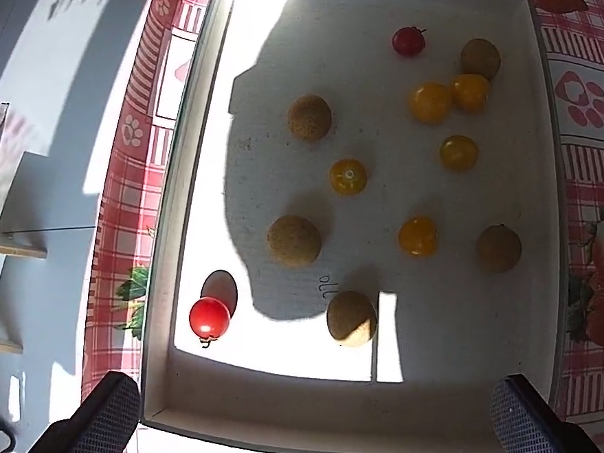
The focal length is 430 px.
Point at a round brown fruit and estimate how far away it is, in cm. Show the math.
Position in the image: (292, 235)
Endpoints: (267, 241), (321, 241)
Apparent size = 321 - 267 = 54 px
Real size ≈ 2.7 cm
Depth = focal length · real size / apparent size = 430 · 2.7 / 54 = 21.5 cm
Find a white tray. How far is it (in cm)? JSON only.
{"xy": [288, 27], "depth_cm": 25.3}
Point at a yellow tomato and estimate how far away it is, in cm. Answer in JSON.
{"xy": [418, 232], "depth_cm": 21.0}
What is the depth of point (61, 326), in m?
0.813
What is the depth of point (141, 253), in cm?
22.4
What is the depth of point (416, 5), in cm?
25.1
